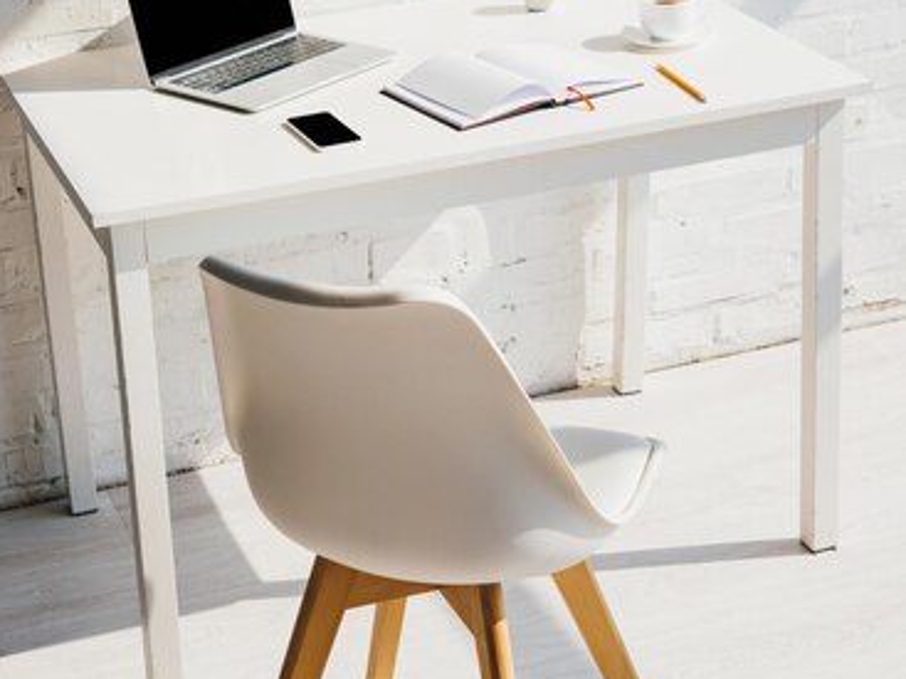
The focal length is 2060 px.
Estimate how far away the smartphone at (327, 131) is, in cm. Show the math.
Opposite edges: (284, 124), (360, 138)
Real span across the line of sight ~ 9.4 cm
Span in pixels = sqrt((360 - 284)**2 + (138 - 124)**2) = 77 px
Depth = focal length * real span / span in pixels = 2060 * 9.4 / 77 = 251.5 cm
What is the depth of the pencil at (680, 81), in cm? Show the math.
Opposite edges: (655, 64), (707, 102)
Real span across the line of sight ~ 8.2 cm
Span in pixels = sqrt((707 - 655)**2 + (102 - 64)**2) = 64 px
Depth = focal length * real span / span in pixels = 2060 * 8.2 / 64 = 263.9 cm
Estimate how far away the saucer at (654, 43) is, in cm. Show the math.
Opposite edges: (620, 35), (704, 39)
Real span across the line of sight ~ 11.3 cm
Span in pixels = sqrt((704 - 620)**2 + (39 - 35)**2) = 84 px
Depth = focal length * real span / span in pixels = 2060 * 11.3 / 84 = 277.1 cm
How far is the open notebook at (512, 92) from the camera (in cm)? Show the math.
Opposite edges: (387, 97), (630, 74)
Real span across the line of sight ~ 31.1 cm
Span in pixels = sqrt((630 - 387)**2 + (97 - 74)**2) = 244 px
Depth = focal length * real span / span in pixels = 2060 * 31.1 / 244 = 262.6 cm
